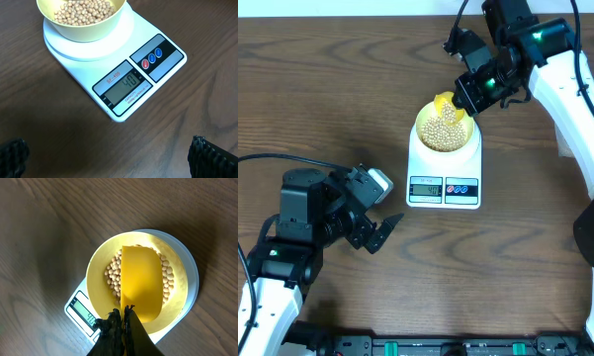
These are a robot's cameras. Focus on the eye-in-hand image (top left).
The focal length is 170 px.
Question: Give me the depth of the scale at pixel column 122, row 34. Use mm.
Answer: 248 millimetres

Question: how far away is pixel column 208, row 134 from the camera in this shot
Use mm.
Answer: 229 millimetres

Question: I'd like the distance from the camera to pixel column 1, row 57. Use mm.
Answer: 267 millimetres

